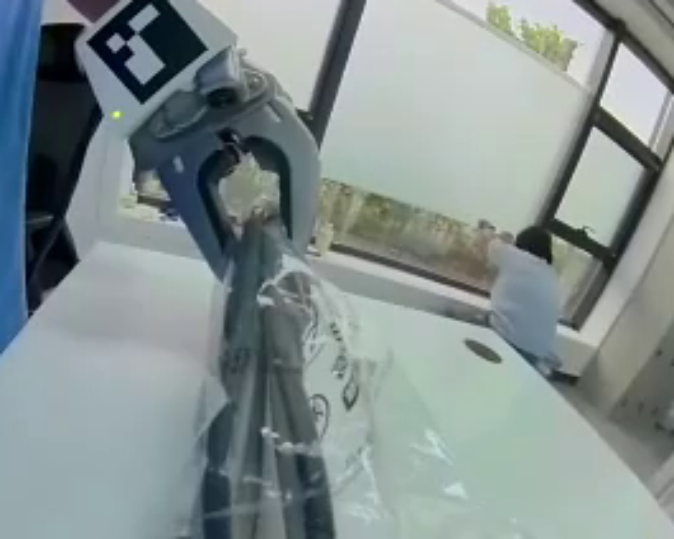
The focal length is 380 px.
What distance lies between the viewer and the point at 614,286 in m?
2.99

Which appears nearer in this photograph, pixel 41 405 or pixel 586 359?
pixel 41 405

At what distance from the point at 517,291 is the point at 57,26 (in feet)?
7.60

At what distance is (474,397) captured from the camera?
392mm

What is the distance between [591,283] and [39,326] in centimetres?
376.3

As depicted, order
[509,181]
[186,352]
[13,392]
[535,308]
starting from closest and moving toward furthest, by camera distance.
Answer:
1. [13,392]
2. [186,352]
3. [535,308]
4. [509,181]

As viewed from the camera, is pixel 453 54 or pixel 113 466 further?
pixel 453 54

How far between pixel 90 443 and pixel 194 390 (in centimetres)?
8.4

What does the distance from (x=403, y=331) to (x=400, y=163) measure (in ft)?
7.05

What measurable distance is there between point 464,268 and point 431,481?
274.7 cm

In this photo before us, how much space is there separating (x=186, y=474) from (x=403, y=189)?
2508mm

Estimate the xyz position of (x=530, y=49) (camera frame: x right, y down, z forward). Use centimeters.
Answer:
(129.0, -148.6, 239.9)

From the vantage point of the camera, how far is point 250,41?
2.04m

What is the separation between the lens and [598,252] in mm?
2999

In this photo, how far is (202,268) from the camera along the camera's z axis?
0.45 metres

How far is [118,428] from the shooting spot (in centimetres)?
18.6

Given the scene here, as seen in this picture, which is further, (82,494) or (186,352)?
(186,352)

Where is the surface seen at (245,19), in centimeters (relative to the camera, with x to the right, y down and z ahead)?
(-45.8, -141.8, 199.6)

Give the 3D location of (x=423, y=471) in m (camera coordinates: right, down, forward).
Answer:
(0.066, 0.142, 0.249)

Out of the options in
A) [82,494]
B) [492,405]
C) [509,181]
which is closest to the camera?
[82,494]

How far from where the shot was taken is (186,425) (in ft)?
0.69

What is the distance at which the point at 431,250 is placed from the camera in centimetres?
274.5

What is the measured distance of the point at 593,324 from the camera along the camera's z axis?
120.74 inches
